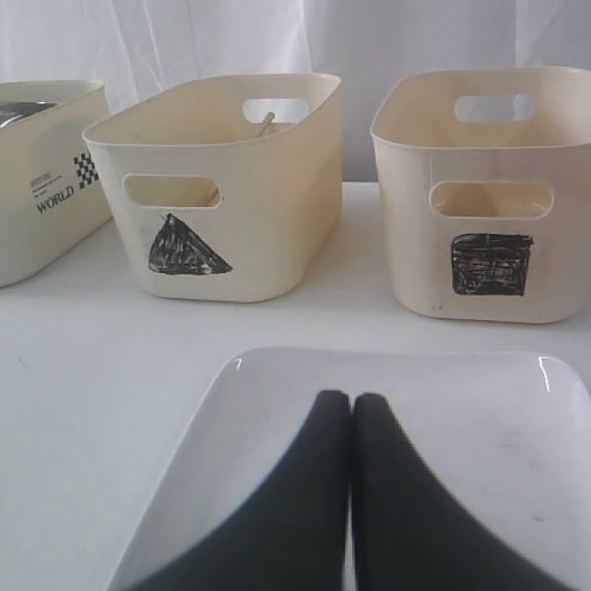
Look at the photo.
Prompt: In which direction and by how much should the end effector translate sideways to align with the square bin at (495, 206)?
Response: Right by 4.4 in.

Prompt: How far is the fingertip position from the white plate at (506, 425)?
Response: 10.4 in.

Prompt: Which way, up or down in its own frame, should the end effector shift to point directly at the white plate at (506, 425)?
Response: Down.

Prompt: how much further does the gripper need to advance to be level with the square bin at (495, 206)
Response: 13.5 in.

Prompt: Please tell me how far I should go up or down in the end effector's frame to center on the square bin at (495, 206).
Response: Down by 1.6 in.

